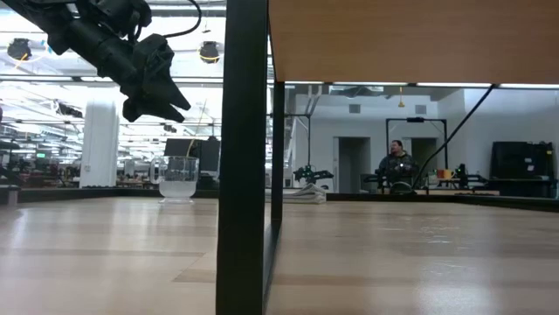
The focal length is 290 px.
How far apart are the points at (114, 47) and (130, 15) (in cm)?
6.6
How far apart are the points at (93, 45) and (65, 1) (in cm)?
6.6
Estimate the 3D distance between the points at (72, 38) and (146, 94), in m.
0.124
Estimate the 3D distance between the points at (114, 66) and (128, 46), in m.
0.047
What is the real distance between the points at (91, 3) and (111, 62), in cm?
9.7
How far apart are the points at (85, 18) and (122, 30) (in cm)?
5.2
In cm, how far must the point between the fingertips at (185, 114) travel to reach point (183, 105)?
2.6
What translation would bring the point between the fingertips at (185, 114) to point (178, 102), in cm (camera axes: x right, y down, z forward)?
-0.2, -1.4, -2.9
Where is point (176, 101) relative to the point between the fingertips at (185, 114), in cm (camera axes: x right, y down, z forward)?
-0.4, -1.5, -3.1
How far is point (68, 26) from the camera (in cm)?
42.1
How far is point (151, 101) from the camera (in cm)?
49.2
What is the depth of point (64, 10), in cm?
42.2
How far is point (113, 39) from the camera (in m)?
0.445
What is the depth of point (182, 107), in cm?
46.3
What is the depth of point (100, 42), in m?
0.431
